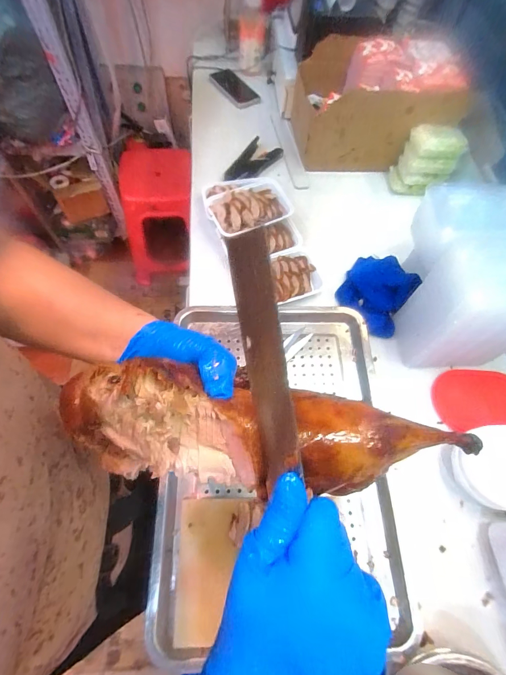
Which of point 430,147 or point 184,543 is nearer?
point 184,543

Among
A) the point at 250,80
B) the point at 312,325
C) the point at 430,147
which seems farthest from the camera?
the point at 250,80

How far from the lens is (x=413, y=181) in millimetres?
755

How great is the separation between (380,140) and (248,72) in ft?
1.739

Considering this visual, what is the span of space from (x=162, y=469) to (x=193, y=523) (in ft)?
0.952

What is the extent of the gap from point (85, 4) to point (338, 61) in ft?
3.140

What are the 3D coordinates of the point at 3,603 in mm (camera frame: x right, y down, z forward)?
(-133, 141, 175)

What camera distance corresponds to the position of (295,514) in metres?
0.190

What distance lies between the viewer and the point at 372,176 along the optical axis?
0.823 metres

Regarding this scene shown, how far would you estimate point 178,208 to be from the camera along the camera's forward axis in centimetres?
121.1

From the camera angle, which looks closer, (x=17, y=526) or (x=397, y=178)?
(x=17, y=526)

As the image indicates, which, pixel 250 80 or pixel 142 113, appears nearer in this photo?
pixel 250 80

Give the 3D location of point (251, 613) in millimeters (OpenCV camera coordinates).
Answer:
(-1, 150, 179)

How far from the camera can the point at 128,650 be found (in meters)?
0.979

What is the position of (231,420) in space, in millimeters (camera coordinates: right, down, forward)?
(-14, 54, 215)

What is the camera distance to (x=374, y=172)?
0.821 m

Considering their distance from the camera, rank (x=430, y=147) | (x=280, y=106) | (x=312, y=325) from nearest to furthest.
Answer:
(x=312, y=325)
(x=430, y=147)
(x=280, y=106)

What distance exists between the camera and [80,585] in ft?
0.912

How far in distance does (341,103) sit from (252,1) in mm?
533

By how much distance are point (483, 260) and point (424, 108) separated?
426 millimetres

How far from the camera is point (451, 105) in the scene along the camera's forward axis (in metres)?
0.680

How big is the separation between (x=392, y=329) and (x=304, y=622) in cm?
53.9

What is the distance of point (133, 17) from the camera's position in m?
1.139
